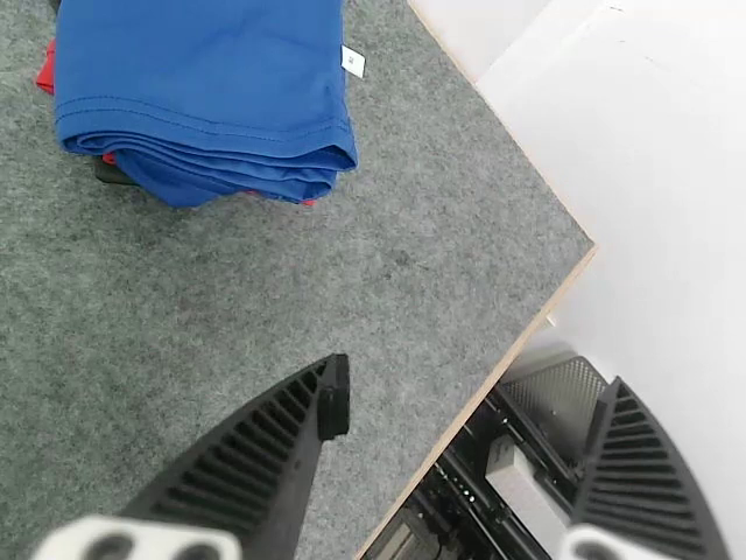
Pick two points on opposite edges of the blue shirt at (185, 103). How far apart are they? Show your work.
Actual size ≈ 14.0 cm
Edges: (55, 103), (345, 103)
Size in pixels = 345 - 55 = 290 px
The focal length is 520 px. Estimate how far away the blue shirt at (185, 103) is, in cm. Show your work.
Distance = focal length * actual size / size in pixels = 520 * 14.0 / 290 = 25.1 cm
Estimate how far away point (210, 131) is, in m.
0.26
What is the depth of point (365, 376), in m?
0.32
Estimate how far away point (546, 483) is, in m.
1.02
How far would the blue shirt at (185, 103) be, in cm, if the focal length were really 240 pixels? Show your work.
Distance = focal length * actual size / size in pixels = 240 * 14.0 / 290 = 11.6 cm
